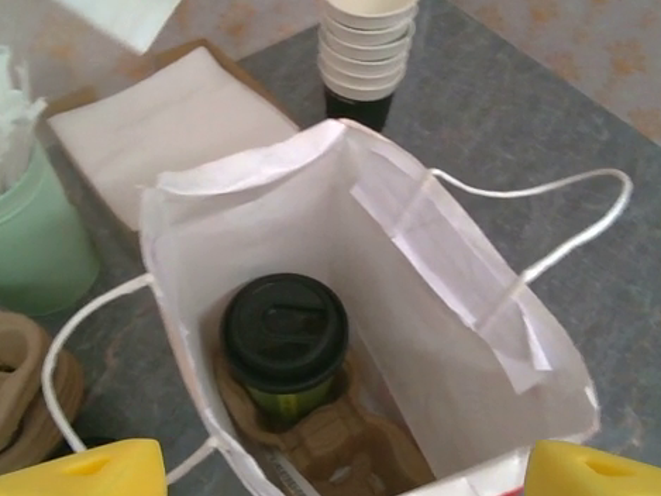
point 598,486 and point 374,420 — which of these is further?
point 374,420

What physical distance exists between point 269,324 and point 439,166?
0.349 m

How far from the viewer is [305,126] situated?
66.8 cm

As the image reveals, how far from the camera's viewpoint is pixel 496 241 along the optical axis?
586 mm

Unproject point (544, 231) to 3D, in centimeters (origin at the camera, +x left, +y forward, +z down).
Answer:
(-23.2, 59.6, -1.7)

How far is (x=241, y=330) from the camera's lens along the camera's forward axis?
1.206ft

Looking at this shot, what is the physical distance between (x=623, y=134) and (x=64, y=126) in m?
0.655

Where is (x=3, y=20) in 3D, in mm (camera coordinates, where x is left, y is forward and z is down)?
(319, 545, -222)

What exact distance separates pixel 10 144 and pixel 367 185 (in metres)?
0.243

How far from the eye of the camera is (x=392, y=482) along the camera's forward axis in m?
0.427

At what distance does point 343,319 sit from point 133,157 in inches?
12.65

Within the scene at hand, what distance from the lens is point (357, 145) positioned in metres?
0.314

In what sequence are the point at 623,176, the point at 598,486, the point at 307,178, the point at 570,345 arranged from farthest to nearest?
the point at 623,176 > the point at 307,178 > the point at 570,345 > the point at 598,486

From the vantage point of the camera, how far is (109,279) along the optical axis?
0.542 meters

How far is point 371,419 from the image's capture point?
0.431m

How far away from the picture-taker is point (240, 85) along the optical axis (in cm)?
63.0

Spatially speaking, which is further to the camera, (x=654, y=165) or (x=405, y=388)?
(x=654, y=165)

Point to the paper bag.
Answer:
(443, 275)
